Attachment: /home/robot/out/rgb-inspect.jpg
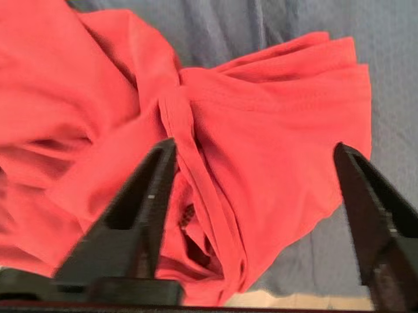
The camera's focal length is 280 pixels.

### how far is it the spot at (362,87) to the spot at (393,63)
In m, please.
~0.055 meters

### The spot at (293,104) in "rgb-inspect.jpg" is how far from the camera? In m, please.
~0.197 meters

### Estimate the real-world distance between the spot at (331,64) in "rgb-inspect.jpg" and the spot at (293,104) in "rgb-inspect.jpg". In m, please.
~0.042 meters

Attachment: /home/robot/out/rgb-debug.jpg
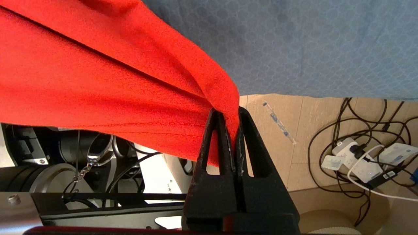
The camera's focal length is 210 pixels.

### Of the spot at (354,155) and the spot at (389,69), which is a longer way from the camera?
the spot at (354,155)

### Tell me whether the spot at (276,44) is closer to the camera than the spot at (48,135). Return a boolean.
true

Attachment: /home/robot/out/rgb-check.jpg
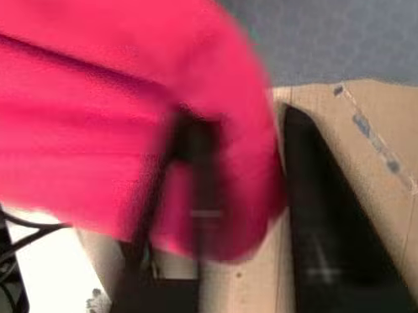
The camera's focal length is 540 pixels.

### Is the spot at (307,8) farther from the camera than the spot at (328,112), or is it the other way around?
the spot at (328,112)

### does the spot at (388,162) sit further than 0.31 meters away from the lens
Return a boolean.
true

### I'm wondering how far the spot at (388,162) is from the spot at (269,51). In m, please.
~0.595 meters

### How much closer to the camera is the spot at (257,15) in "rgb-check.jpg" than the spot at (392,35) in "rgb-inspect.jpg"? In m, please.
0.063 meters

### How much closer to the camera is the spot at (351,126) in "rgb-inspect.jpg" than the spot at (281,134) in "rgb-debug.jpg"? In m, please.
0.534 meters

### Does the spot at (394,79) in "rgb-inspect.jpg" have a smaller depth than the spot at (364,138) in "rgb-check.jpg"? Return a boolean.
true

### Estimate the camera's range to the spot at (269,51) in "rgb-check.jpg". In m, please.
~0.168 meters

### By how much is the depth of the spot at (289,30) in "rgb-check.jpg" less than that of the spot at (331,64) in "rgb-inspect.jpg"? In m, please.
0.040 meters

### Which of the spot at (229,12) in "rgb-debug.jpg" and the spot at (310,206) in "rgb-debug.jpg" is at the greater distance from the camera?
the spot at (310,206) in "rgb-debug.jpg"

